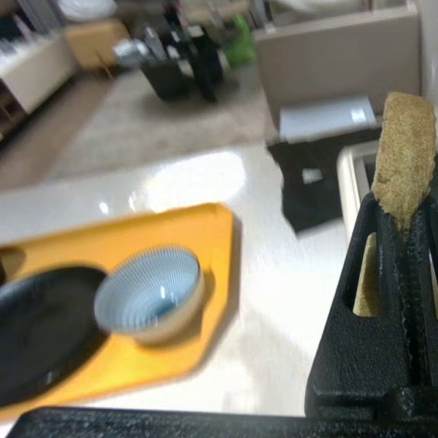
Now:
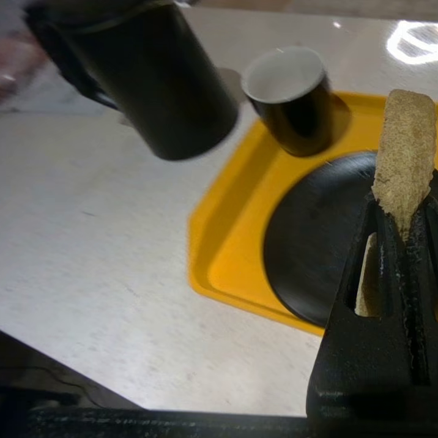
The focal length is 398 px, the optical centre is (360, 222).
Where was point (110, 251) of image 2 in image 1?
out of view
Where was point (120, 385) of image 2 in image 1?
out of view
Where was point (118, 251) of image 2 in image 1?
out of view
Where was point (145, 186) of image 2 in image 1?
out of view
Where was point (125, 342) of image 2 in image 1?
out of view
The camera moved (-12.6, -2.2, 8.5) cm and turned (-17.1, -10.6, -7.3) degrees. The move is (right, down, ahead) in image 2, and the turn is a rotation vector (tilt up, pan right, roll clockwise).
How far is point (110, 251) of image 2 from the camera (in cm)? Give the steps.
In image 1: out of view, so can't triangulate
Estimated depth ~ 45.5 cm
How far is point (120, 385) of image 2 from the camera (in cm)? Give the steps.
In image 1: out of view, so can't triangulate
Estimated depth ~ 36.6 cm
